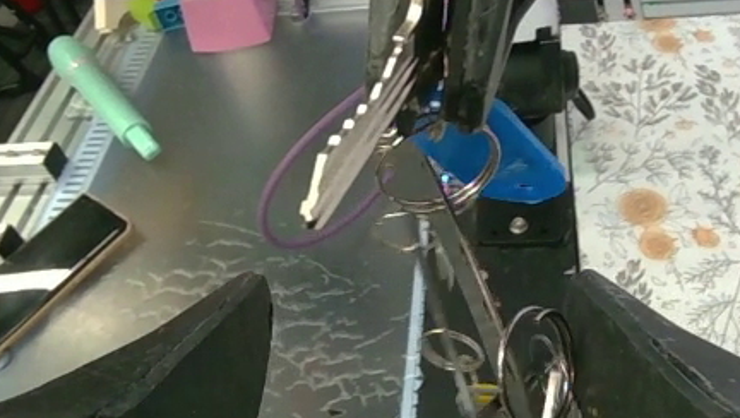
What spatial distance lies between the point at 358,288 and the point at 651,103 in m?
0.329

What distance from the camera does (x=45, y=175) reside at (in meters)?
0.760

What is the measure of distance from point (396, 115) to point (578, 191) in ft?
1.801

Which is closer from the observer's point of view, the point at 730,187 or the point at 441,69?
the point at 441,69

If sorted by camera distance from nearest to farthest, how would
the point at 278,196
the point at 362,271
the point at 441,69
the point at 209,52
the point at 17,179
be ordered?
the point at 441,69, the point at 362,271, the point at 278,196, the point at 17,179, the point at 209,52

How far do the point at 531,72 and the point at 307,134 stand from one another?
273 millimetres

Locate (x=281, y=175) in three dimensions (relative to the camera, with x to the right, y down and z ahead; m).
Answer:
(-0.082, -0.032, 0.710)

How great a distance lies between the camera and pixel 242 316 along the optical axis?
12.4 cm

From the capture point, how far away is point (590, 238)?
596 mm

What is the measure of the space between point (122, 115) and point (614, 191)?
0.485m

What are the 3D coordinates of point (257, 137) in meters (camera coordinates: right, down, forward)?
(-0.111, -0.071, 0.751)

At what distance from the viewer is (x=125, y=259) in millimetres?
676

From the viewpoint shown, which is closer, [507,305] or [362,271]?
[507,305]

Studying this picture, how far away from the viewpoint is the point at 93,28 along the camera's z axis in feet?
3.083

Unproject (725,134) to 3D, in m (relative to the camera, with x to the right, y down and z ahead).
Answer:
(0.318, -0.066, 0.638)

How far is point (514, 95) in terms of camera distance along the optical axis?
54.9 centimetres

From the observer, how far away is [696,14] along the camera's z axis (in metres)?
0.774

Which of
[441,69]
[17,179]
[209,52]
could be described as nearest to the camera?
[441,69]

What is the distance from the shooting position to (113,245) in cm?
68.1

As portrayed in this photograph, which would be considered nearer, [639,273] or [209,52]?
[639,273]

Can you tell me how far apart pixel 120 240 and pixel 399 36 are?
626 millimetres

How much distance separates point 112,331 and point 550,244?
36.7cm

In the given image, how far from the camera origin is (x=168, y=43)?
89.2 centimetres
